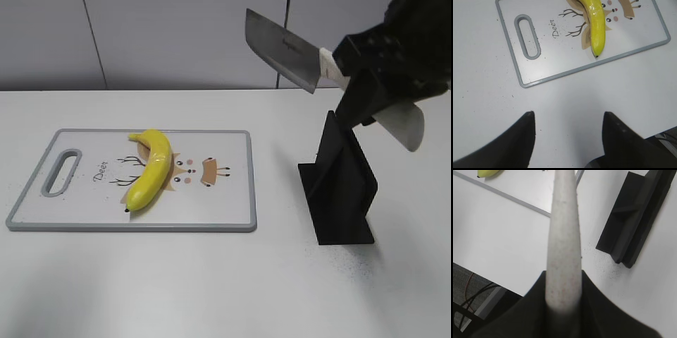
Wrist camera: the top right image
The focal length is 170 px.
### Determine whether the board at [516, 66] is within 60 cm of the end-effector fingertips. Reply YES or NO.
YES

